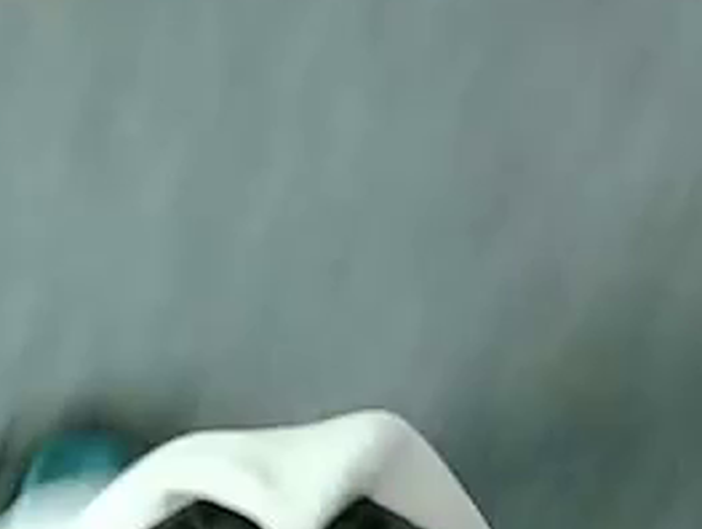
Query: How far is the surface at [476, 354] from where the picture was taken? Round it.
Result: Approximately 14in
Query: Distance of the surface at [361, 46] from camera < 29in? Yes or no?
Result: Yes
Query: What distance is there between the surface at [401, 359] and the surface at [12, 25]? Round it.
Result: Approximately 7in
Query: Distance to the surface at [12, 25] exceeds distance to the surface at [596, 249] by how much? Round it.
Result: Approximately 2in
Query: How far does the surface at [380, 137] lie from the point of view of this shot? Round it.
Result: Approximately 15in
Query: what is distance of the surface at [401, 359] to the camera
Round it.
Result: Approximately 14in
